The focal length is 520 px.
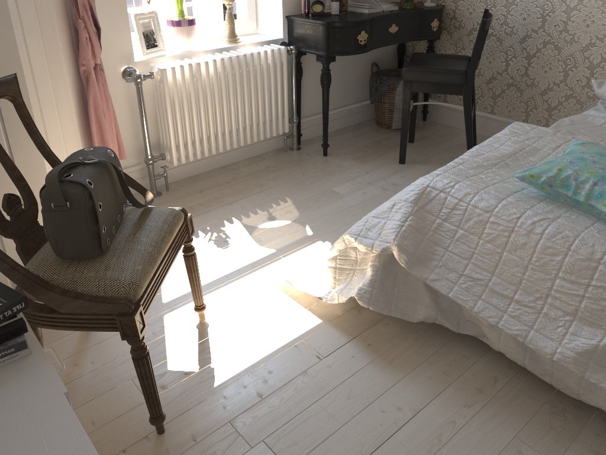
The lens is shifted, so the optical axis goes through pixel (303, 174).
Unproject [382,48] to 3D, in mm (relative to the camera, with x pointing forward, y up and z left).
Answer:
(3784, 912, -572)

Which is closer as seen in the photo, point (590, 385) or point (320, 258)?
point (590, 385)

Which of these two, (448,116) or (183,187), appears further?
(448,116)

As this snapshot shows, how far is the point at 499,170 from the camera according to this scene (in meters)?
1.81

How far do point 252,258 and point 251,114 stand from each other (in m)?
1.04

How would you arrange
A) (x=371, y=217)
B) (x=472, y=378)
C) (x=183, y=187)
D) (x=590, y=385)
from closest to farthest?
(x=590, y=385) → (x=472, y=378) → (x=371, y=217) → (x=183, y=187)

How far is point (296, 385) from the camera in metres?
1.60

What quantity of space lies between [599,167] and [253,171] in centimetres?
193

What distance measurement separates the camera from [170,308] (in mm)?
1936

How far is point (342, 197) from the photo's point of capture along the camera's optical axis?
2.75 metres

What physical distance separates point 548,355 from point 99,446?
4.06 feet

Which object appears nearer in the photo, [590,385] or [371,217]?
[590,385]

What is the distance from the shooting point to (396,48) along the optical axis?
3888mm

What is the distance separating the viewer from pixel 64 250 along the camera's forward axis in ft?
4.38

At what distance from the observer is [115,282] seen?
1.29 m

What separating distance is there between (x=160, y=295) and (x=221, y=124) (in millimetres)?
1175

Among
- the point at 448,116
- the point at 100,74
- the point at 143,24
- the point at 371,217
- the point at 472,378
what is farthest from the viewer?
the point at 448,116

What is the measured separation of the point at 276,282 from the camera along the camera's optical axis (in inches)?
81.7

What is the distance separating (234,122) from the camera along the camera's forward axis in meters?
2.91

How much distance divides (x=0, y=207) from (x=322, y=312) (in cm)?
118

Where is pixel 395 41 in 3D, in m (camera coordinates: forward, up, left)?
(3.28, 0.84, -0.58)

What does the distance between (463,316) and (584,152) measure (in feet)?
2.09

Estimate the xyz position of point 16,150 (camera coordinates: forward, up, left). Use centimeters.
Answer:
(175, 8, 96)
